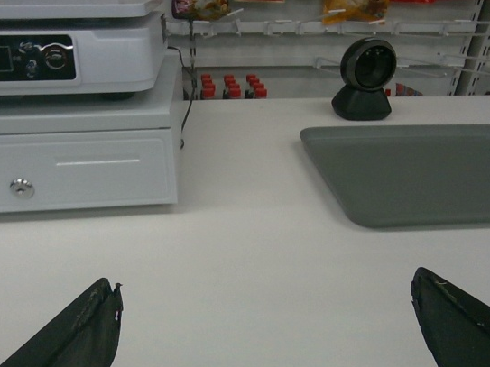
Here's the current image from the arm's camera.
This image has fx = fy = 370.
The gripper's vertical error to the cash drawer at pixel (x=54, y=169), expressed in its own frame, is 3 inches down.
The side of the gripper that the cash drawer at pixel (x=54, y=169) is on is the left.
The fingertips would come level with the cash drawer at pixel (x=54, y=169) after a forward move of 10 inches.
